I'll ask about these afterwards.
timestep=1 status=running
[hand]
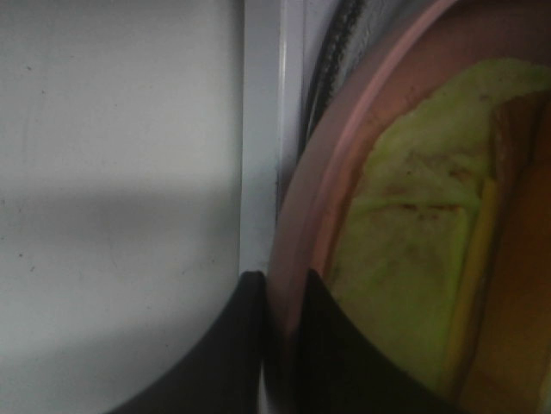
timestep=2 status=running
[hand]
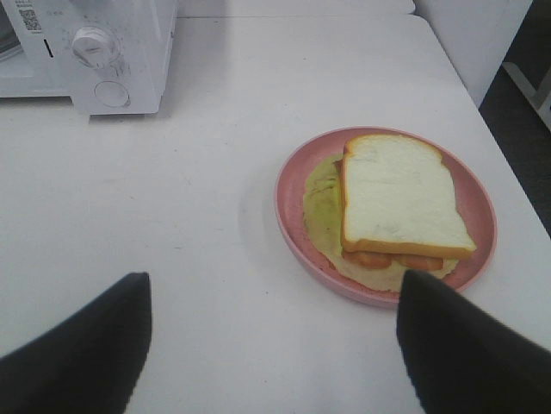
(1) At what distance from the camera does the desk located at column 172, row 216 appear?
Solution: About 43.6 centimeters from the camera.
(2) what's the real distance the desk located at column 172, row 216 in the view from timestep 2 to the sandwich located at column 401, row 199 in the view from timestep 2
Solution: The distance is about 22.4 centimeters.
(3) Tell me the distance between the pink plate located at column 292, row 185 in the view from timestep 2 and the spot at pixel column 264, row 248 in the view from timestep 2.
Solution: Estimated: 7.4 centimeters.
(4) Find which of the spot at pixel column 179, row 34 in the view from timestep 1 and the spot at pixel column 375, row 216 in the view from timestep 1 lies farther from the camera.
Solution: The spot at pixel column 179, row 34 in the view from timestep 1 is further away.
